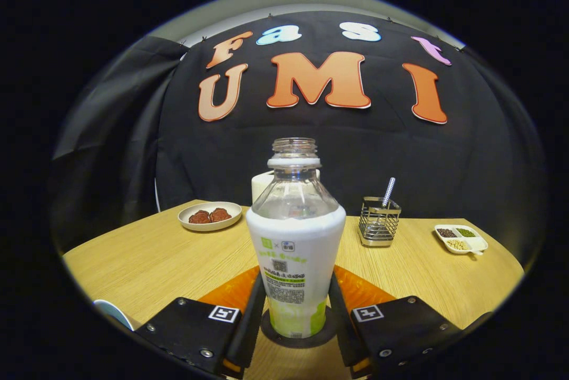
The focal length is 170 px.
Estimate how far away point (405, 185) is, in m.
0.466
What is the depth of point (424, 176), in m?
0.439
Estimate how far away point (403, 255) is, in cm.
24.4
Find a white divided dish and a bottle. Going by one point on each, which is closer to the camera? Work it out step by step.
White divided dish: at (224, 223), depth: about 36.6 cm
Bottle: at (294, 214), depth: about 8.3 cm
Depths: 8.3 < 36.6
Answer: bottle
